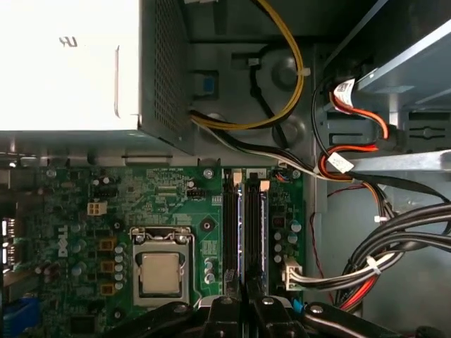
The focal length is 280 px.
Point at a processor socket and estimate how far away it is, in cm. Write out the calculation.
Pixel: (160, 273)
Edge pixels: (133, 268), (190, 265)
Apparent span = √((190 − 133)² + (268 − 265)²) = 57 px
True span ≈ 4.7 cm
Depth = focal length × true span ÷ apparent span = 280 × 4.7 ÷ 57 = 23.1 cm
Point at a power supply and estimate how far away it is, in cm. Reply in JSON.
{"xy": [71, 63], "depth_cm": 9.1}
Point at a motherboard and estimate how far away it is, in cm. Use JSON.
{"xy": [78, 212], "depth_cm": 23.3}
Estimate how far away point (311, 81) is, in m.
0.238
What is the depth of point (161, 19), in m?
0.120
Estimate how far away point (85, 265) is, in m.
0.232
